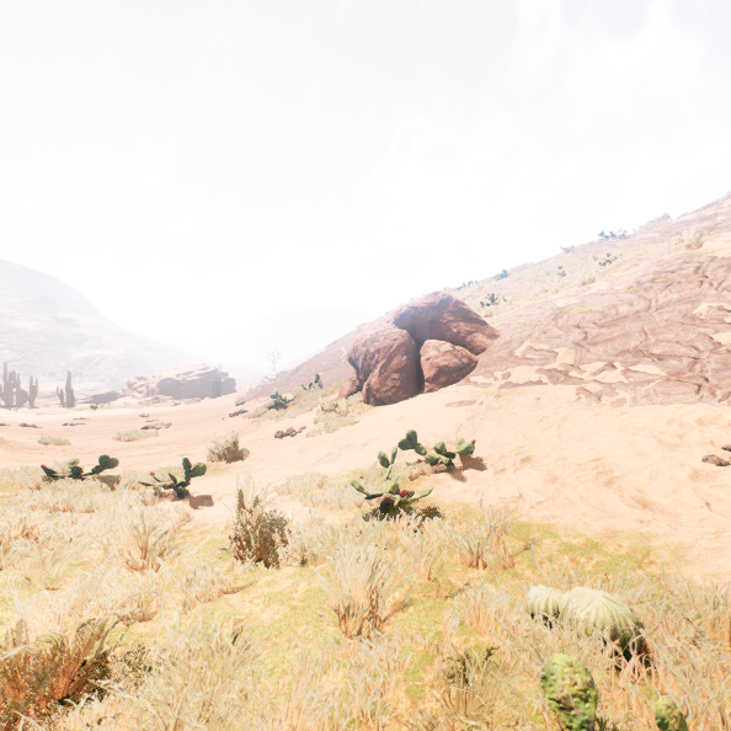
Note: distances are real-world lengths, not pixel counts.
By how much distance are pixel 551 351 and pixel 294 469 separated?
5511 mm

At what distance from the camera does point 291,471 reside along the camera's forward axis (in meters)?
5.02

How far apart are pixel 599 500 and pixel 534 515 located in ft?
2.02

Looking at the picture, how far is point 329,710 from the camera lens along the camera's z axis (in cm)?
126

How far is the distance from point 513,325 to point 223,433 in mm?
7797

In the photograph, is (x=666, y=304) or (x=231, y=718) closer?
(x=231, y=718)

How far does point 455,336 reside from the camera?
966cm

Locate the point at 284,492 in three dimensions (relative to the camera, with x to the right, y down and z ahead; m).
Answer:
(-0.84, 1.33, 4.08)

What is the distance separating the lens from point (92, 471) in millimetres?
4693

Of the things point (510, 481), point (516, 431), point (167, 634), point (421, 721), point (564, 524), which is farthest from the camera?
point (516, 431)

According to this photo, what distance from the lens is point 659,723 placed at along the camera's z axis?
41.3 inches

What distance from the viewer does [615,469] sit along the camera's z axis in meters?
3.64

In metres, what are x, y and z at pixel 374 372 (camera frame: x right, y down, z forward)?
(0.22, 0.17, 9.05)

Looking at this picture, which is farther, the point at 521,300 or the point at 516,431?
the point at 521,300

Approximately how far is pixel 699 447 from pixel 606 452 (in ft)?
2.59

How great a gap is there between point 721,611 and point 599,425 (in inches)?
139

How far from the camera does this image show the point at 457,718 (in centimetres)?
121

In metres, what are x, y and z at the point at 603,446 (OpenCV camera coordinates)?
(2.58, 0.88, 4.23)

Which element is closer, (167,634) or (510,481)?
(167,634)

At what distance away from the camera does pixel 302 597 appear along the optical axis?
2087 millimetres

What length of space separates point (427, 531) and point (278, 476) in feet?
8.46

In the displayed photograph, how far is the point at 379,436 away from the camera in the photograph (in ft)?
20.7

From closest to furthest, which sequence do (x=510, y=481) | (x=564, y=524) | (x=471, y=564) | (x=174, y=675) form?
(x=174, y=675) < (x=471, y=564) < (x=564, y=524) < (x=510, y=481)
